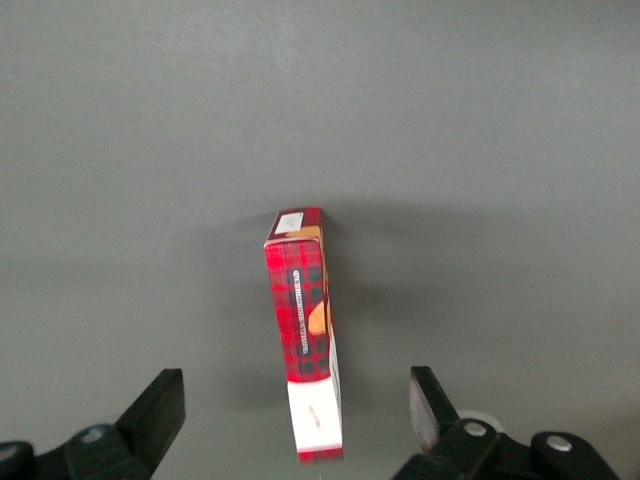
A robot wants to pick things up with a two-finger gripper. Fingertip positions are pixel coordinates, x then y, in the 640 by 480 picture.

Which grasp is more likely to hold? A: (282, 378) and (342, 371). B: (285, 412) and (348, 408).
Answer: A

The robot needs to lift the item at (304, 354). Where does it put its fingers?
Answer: [[274, 345], [341, 339]]

